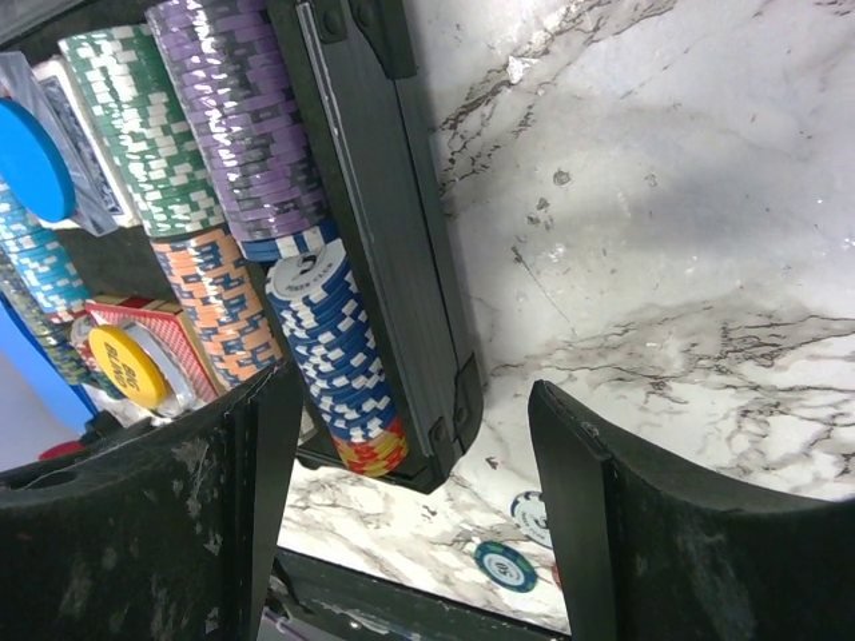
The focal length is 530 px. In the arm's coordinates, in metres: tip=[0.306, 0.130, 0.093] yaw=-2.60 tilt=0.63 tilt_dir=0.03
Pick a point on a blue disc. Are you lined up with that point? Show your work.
Blue disc: at (500, 561)
Going straight down, the gripper lands at: (524, 278)
Gap right in the picture ≈ -0.001 m
Gap up in the picture ≈ -0.196 m
Picture right, in the arm's axes = (cos(yaw), sin(yaw)) = (cos(-2.60), sin(-2.60)) = (-0.857, -0.516)
Picture up, in the arm's axes = (-sin(yaw), cos(yaw)) = (0.516, -0.857)
Move = gap right × picture right + gap up × picture up = -0.001 × (-0.857, -0.516) + (-0.196) × (0.516, -0.857) = (-0.100, 0.168) m
New position = tip + move = (0.306, 0.130) + (-0.100, 0.168) = (0.206, 0.298) m
Distance to move = √((-0.100)² + 0.168²) = 0.196 m
Lined up (within 0.02 m)? 0.196 ≥ 0.02, so no
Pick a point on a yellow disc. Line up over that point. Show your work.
Yellow disc: at (131, 370)
Going straight down, the gripper lands at: (524, 278)
Gap right in the picture ≈ -0.170 m
Gap up in the picture ≈ -0.060 m
Picture right, in the arm's axes = (cos(yaw), sin(yaw)) = (cos(-2.60), sin(-2.60)) = (-0.857, -0.516)
Picture up, in the arm's axes = (-sin(yaw), cos(yaw)) = (0.516, -0.857)
Move = gap right × picture right + gap up × picture up = -0.170 × (-0.857, -0.516) + (-0.060) × (0.516, -0.857) = (0.115, 0.139) m
New position = tip + move = (0.306, 0.130) + (0.115, 0.139) = (0.421, 0.269) m
Distance to move = √(0.115² + 0.139²) = 0.180 m
Lined up before the move (within 0.02 m)? 0.180 ≥ 0.02, so no
